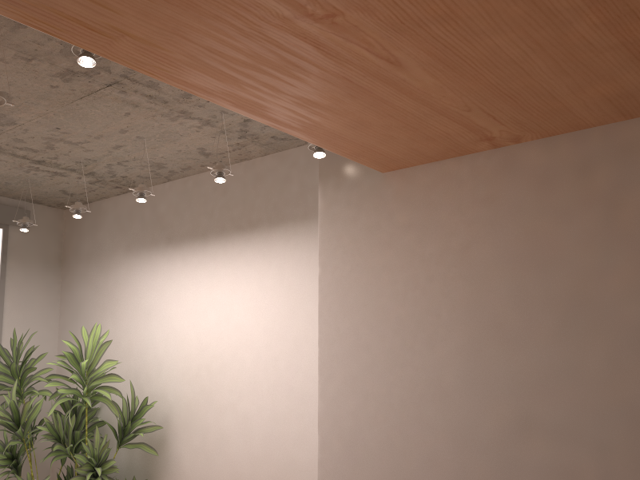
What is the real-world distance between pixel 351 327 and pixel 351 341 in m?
0.08

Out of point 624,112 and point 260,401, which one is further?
point 260,401

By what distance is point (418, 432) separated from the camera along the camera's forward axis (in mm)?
3569

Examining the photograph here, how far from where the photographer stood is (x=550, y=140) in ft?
11.1

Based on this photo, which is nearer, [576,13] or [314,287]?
[576,13]

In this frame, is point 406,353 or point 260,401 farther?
point 260,401

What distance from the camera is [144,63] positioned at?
2620 millimetres

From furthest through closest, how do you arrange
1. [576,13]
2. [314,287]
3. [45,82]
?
[314,287], [45,82], [576,13]

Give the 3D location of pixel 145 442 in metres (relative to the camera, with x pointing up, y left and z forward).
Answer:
(-1.75, 1.52, 5.97)

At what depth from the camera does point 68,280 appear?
23.3ft

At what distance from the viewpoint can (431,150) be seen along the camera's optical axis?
3.59 meters

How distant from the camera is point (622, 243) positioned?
3114 mm

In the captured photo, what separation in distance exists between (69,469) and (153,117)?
337cm

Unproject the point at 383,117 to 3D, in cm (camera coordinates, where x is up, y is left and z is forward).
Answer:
(54, -28, 315)

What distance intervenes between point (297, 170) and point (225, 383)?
69.0 inches

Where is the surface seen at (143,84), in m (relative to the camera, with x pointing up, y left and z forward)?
(0.93, 1.06, 4.26)

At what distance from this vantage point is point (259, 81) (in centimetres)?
278

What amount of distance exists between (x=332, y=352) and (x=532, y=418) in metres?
1.20

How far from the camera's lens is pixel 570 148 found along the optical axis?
333cm

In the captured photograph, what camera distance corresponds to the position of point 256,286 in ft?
17.8

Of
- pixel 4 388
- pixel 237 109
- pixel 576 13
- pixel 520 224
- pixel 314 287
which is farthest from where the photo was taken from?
pixel 4 388

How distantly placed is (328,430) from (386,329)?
680 mm

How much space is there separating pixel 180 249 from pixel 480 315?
3.29 m
